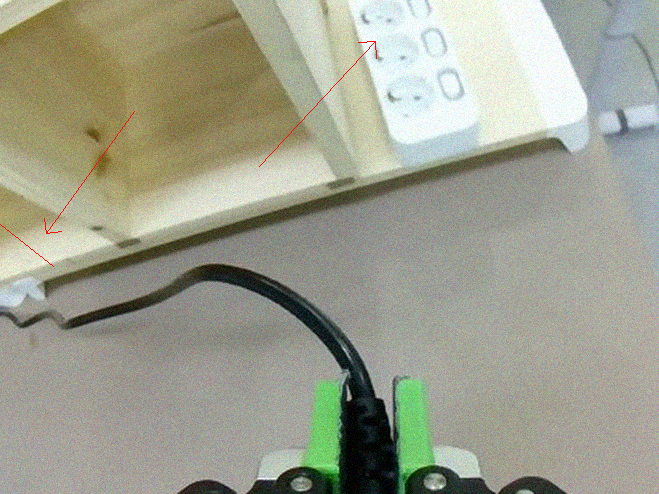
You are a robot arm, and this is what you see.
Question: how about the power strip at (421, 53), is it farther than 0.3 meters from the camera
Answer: Yes

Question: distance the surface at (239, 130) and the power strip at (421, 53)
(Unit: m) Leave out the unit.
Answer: 0.162

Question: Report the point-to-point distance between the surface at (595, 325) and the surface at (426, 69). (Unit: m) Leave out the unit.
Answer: 0.246

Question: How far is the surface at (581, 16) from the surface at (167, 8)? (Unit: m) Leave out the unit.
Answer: 1.452

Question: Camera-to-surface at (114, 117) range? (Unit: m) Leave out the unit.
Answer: 0.486

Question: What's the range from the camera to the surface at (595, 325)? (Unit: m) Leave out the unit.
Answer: 0.434

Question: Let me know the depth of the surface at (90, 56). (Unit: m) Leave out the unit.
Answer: 0.462

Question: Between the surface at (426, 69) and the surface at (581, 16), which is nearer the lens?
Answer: surface at (426, 69)

